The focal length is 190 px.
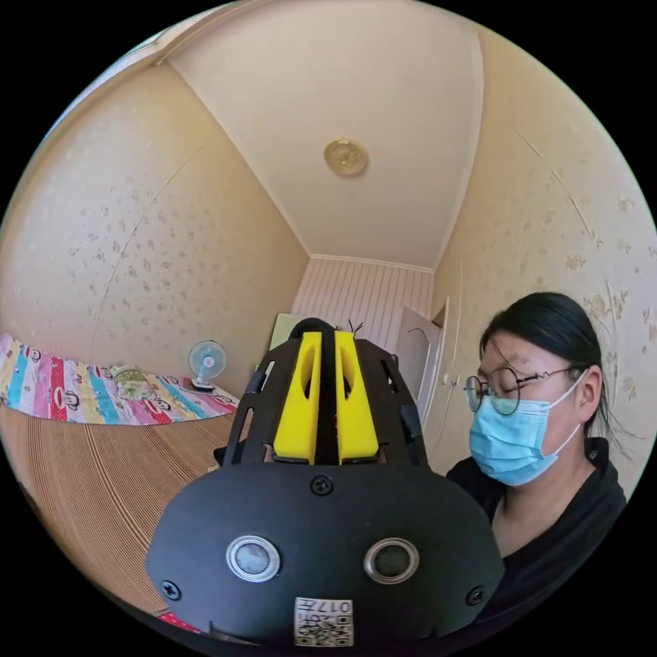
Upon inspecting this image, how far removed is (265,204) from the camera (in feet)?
6.74

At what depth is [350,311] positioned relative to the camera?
2894 mm

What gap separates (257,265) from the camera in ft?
7.43

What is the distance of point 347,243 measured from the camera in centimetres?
273.1

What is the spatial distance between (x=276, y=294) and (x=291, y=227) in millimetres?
1060

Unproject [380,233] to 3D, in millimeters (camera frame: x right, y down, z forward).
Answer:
(670, -1361, 2318)

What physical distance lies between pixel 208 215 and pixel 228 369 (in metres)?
1.76

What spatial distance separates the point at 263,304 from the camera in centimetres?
255.4

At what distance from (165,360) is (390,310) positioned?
9.356ft

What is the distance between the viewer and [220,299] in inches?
74.35

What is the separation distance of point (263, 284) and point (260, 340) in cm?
78.6

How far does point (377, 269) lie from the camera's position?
295.1 cm

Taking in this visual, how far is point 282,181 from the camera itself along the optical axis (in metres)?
1.79

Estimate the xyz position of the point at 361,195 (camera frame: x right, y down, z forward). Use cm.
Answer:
(34.5, -155.8, 179.7)

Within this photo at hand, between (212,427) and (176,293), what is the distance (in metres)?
1.23

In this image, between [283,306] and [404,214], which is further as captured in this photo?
[283,306]

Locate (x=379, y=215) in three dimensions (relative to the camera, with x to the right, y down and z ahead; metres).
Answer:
(0.587, -1.448, 2.016)

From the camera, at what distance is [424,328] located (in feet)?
8.39

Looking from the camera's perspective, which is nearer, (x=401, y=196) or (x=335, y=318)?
(x=401, y=196)

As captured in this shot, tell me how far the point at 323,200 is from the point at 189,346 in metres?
2.23

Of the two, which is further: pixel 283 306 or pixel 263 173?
pixel 283 306
